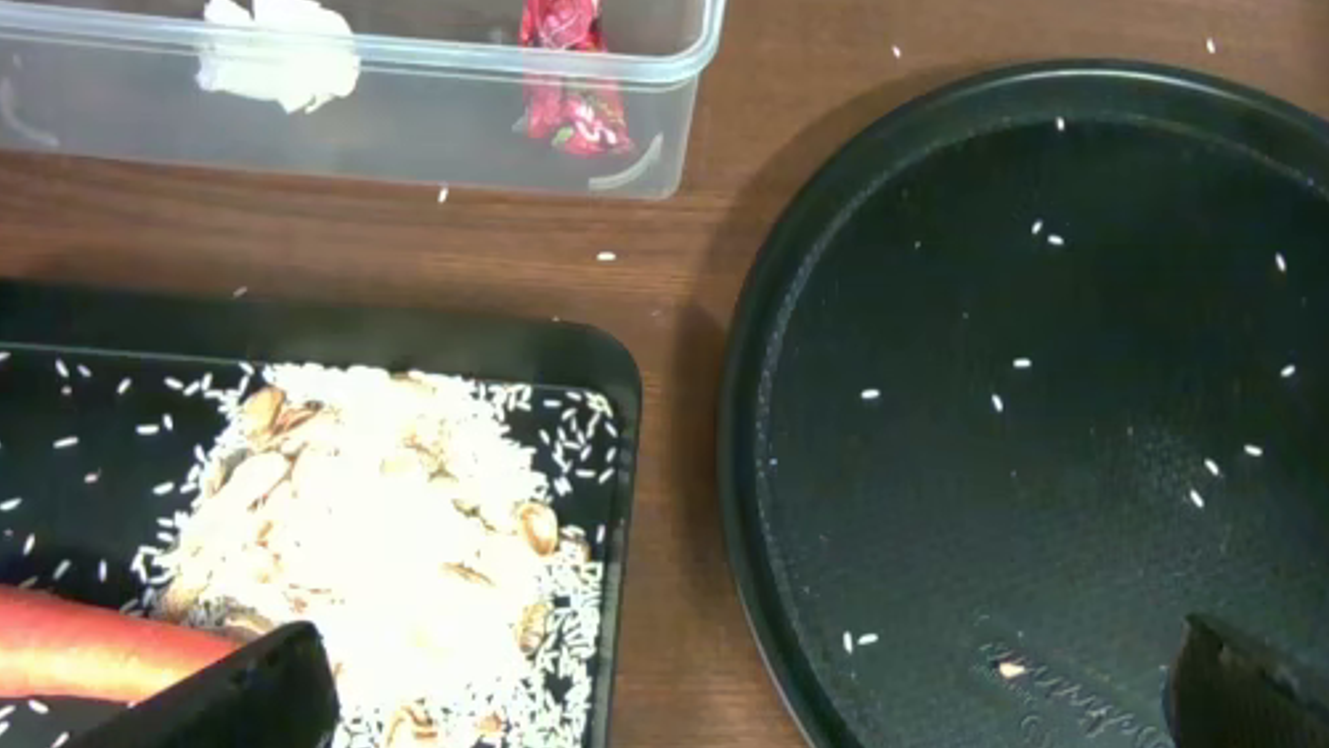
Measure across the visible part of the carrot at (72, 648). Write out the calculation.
Actual span ≈ 2.8 cm
Endpoints: (71, 699), (74, 604)
Span in the image = sqrt((74 - 71)^2 + (699 - 604)^2) = 95 px
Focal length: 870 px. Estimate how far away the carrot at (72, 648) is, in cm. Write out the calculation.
Distance = focal length * actual span / span in the image = 870 * 2.8 / 95 = 25.6 cm
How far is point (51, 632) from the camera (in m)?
0.26
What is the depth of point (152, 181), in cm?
34.2
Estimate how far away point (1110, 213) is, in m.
0.38
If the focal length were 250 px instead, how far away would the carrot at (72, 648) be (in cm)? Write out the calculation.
Distance = focal length * actual span / span in the image = 250 * 2.8 / 95 = 7.4 cm
